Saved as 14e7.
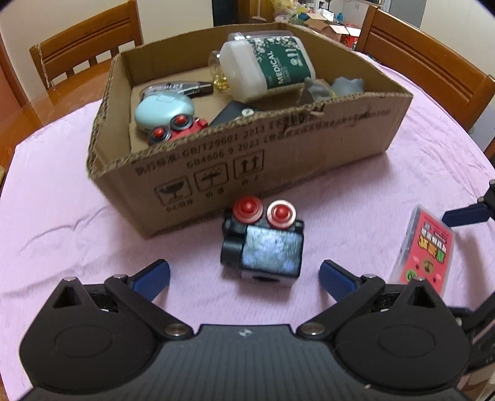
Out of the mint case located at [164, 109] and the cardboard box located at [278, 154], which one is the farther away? I'd go with the mint case.
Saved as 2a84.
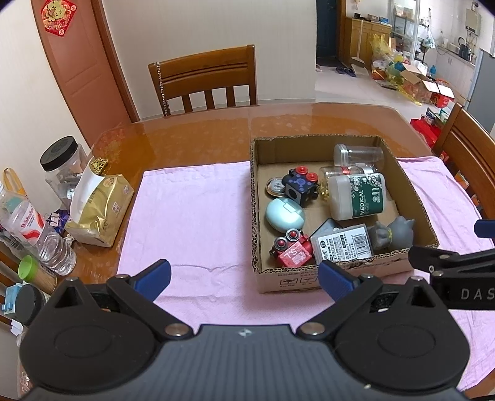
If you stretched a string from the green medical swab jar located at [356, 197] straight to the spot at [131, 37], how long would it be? Around 217.6 centimetres.
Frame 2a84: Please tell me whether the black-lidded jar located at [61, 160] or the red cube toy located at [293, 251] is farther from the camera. Looks like the black-lidded jar.
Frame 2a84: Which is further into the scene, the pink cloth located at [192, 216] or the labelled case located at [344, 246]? That's the pink cloth.
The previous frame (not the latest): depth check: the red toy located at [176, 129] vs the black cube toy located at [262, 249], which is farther The more distant is the red toy.
